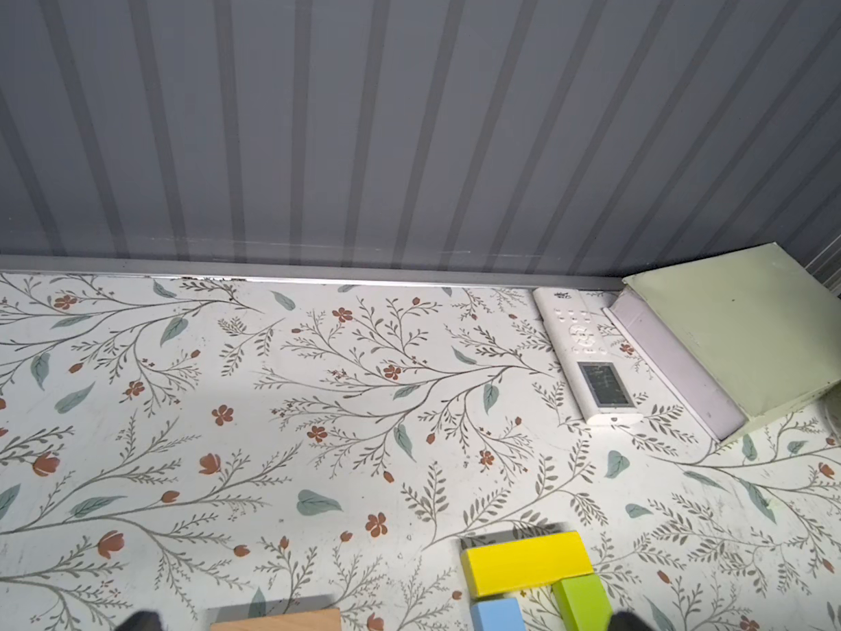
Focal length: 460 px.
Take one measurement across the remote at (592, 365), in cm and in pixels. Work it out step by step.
Physical span ~ 15.2 cm
Endpoints: (562, 289), (616, 425)
Apparent span = sqrt((616 - 562)**2 + (425 - 289)**2) = 146 px
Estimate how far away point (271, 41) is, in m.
0.349
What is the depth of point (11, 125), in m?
0.366
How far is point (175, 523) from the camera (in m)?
0.308
